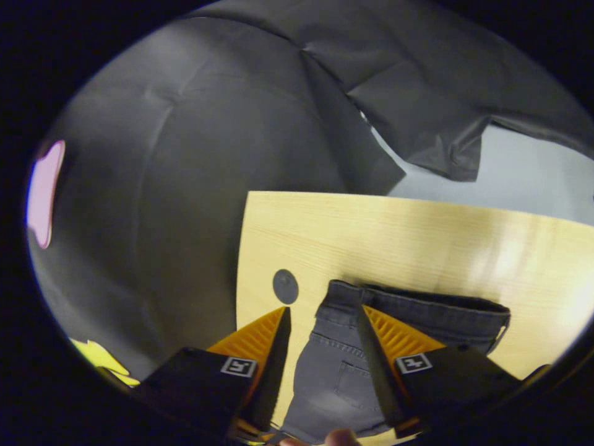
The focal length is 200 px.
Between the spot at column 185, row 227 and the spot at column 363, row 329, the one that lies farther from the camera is the spot at column 185, row 227.
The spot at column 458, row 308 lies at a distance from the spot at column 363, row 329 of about 9 cm.
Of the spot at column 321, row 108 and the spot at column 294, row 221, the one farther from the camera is the spot at column 321, row 108.
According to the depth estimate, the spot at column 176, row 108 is 25 cm from the camera.
